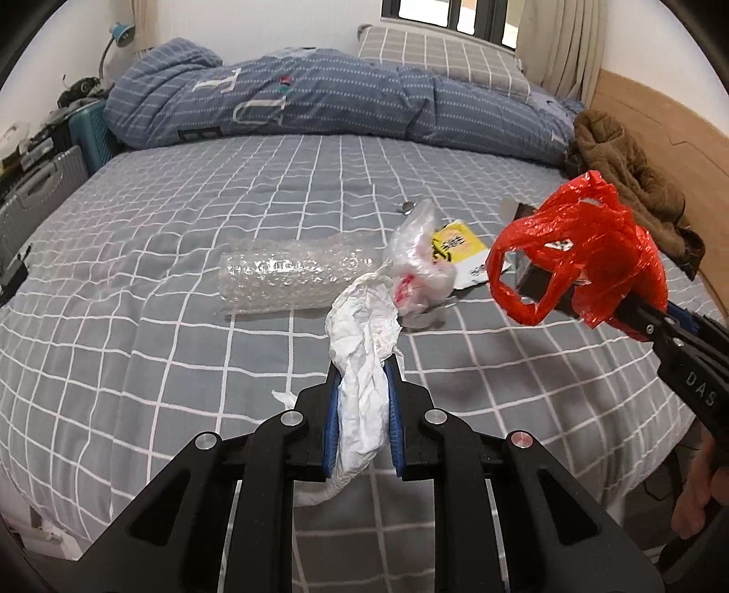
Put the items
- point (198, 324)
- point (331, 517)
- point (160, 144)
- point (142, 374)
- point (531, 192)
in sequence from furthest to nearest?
point (160, 144) > point (531, 192) > point (198, 324) > point (142, 374) > point (331, 517)

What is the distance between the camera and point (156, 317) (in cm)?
19.8

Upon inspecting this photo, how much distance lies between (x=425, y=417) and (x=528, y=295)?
251mm

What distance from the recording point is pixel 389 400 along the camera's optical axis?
0.09 m

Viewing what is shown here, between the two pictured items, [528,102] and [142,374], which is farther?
[528,102]

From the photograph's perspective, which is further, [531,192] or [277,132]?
[277,132]

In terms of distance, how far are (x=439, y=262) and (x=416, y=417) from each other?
0.15 meters

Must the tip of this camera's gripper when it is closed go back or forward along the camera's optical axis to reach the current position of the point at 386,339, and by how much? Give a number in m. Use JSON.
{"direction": "back", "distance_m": 0.026}

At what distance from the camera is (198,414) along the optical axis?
0.498 feet

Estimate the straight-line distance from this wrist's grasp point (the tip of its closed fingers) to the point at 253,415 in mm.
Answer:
87

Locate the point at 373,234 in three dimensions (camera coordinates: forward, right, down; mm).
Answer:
(317, 14, -75)

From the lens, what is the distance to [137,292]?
22.1 centimetres

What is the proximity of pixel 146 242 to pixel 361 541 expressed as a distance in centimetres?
37.2

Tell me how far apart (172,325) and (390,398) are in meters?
0.20

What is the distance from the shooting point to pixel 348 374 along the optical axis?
9.4 centimetres

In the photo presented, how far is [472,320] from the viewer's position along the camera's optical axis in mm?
239

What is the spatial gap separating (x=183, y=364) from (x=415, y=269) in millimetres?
189

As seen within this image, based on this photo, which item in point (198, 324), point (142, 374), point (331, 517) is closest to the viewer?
point (331, 517)

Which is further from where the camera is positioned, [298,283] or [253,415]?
[298,283]

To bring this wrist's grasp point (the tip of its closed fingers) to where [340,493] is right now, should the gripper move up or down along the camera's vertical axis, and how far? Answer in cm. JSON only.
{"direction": "down", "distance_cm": 7.6}

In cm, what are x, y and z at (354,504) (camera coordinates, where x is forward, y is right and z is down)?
(12.8, -0.4, 11.6)

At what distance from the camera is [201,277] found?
0.792ft

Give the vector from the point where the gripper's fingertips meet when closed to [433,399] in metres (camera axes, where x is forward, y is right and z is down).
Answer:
(0.052, 0.051, 0.035)

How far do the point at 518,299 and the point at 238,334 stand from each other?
193 millimetres

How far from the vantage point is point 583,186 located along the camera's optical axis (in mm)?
89

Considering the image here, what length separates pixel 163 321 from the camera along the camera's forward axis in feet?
0.65

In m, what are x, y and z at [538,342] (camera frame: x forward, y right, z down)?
(0.223, 0.165, 0.040)
